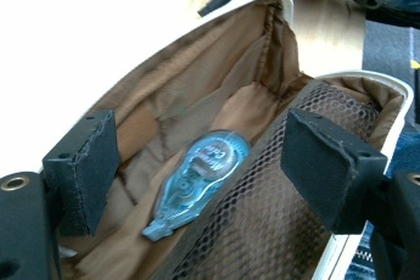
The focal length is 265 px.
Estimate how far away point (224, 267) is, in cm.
12.5
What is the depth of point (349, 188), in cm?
7.3
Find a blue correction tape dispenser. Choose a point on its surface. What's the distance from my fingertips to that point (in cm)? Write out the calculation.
Where the fingertips would meet: pixel (206, 138), depth ≈ 11.2 cm
Blue correction tape dispenser: pixel (199, 175), depth ≈ 18.4 cm
Forward = object depth − fingertip depth = 18.4 − 11.2 = 7.2 cm
Right of the fingertips ≈ 0.1 cm
Down from the fingertips ≈ 2.7 cm
Total distance = √(forward² + right² + down²) = √(7.2² + 0.1² + 2.7²) = 7.7 cm
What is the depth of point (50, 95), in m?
0.225
